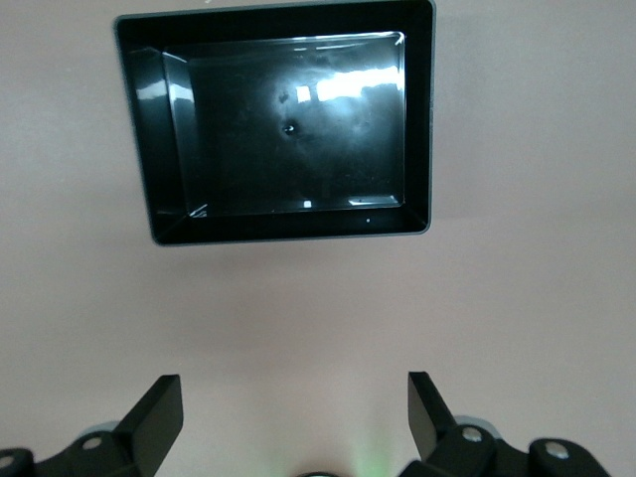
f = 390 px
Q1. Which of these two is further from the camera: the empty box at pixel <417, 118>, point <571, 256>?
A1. point <571, 256>

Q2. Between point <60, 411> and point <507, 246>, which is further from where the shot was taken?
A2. point <60, 411>

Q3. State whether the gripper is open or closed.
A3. The gripper is open, with a wide gap between its two fingers.

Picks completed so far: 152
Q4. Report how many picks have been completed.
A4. 152 picks have been completed so far.

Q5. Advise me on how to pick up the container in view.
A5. Grip it by one side of its rim and lift it slowly so that it stays level.

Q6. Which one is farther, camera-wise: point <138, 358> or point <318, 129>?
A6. point <138, 358>

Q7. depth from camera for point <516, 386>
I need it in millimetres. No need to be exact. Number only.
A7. 608

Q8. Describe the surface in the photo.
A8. It is a plain, pale, smooth surface with a slight sheen.

